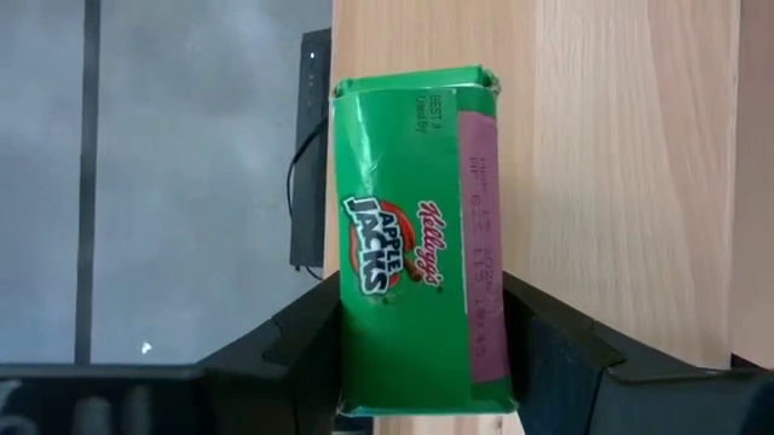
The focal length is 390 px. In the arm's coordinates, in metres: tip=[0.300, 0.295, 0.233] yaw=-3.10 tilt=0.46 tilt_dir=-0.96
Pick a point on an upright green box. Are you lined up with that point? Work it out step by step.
Upright green box: pixel (416, 236)
Spot straight below the gripper: (425, 289)
Error right in the image ≈ 0.005 m (measured parallel to the ground, though from here the point appears left of the landing spot)
Error up in the image ≈ 0.015 m
Image right, in the arm's axes = (cos(yaw), sin(yaw)) = (cos(-3.10), sin(-3.10)) = (-0.999, -0.042)
Image up, in the arm's axes = (-sin(yaw), cos(yaw)) = (0.042, -0.999)
Move = error right · image right + error up · image up = 0.005 · (-0.999, -0.042) + 0.015 · (0.042, -0.999) = (-0.004, -0.015) m
Goal = tip + move = (0.300, 0.295) + (-0.004, -0.015) = (0.296, 0.280) m
Length of the move = √((-0.004)² + (-0.015)²) = 0.016 m
Lined up (within 0.02 m)? 0.016 < 0.02, so yes
